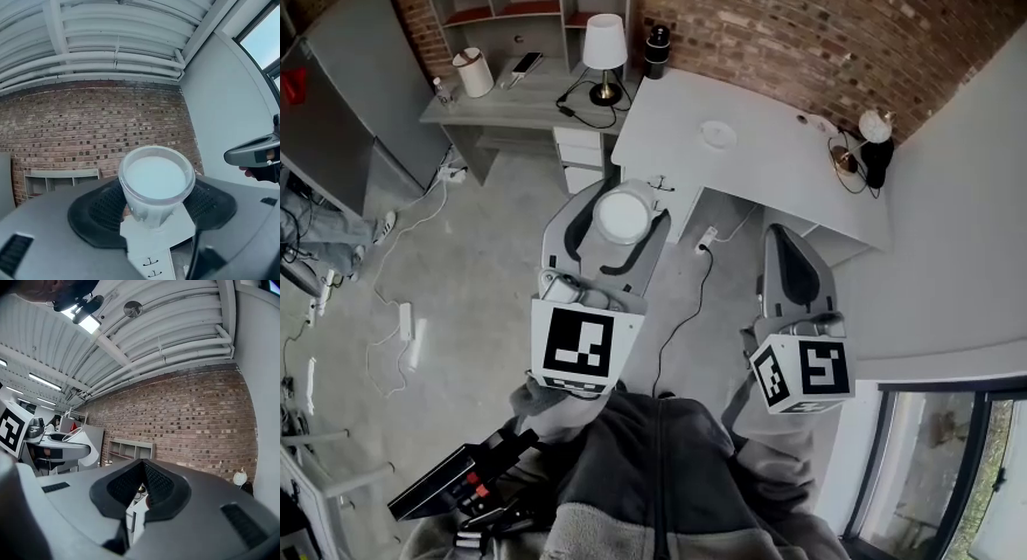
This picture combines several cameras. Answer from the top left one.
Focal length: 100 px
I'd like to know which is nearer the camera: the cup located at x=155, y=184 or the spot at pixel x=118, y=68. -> cup located at x=155, y=184
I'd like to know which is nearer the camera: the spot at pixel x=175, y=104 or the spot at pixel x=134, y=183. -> spot at pixel x=134, y=183
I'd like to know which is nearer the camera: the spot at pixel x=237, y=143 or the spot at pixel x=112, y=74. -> spot at pixel x=237, y=143
